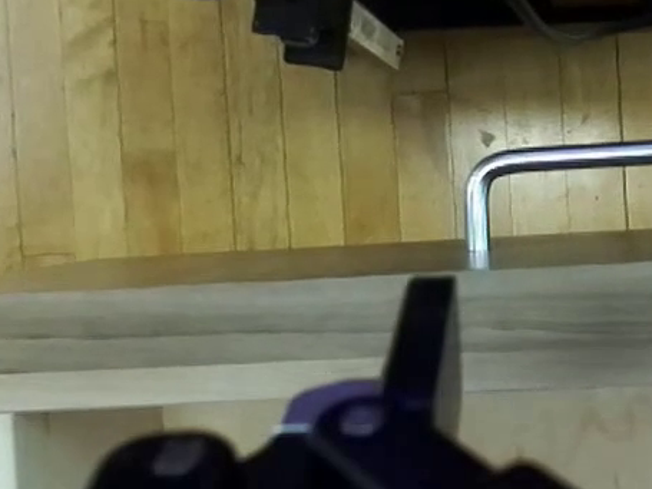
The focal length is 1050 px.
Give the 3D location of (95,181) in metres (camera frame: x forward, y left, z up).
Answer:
(1.206, 0.241, 0.069)

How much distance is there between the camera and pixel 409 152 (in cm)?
112.3

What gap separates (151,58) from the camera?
1.18 meters

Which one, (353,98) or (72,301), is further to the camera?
(353,98)

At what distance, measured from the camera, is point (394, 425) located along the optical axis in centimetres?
11.8

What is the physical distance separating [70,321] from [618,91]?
87.8 centimetres

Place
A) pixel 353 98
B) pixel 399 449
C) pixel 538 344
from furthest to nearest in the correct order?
1. pixel 353 98
2. pixel 538 344
3. pixel 399 449

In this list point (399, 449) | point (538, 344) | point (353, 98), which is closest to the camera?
point (399, 449)

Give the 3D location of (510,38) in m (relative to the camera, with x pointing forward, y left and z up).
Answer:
(1.090, -0.194, 0.218)

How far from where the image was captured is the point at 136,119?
1190 millimetres

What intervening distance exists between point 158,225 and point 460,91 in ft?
1.17

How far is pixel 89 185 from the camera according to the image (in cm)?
120.7

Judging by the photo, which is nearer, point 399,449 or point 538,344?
point 399,449

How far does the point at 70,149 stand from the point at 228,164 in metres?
0.17

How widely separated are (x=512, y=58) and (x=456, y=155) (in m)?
0.12

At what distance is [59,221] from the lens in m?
1.22

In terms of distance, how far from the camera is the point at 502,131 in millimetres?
1096

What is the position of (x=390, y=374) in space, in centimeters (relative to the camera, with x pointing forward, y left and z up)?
(13.0, -0.8, -1.6)

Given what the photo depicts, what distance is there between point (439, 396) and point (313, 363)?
141 millimetres

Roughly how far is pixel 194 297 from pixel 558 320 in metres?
0.09

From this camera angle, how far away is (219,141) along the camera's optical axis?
3.838ft

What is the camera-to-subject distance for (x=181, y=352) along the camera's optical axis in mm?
278
